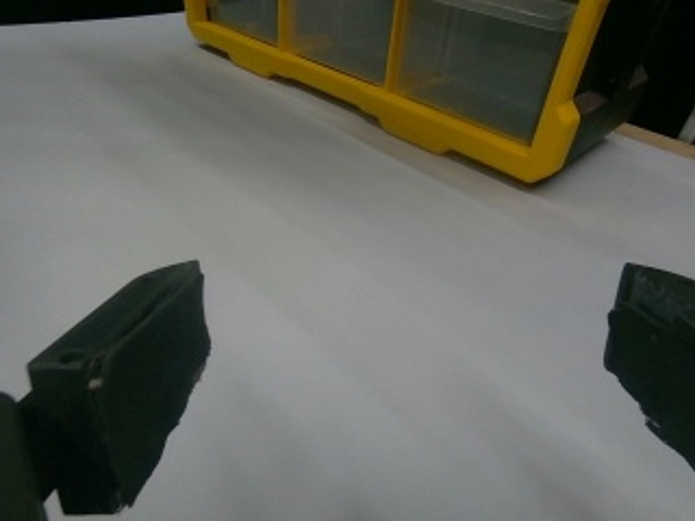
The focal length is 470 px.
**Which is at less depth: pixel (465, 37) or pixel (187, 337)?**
Pixel (187, 337)

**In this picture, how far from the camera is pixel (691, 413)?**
2.8 in

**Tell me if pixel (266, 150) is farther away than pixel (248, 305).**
Yes

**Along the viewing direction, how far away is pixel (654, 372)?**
3.0 in

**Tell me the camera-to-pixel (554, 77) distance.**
9.9 in

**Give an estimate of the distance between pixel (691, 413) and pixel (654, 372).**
0.3 in

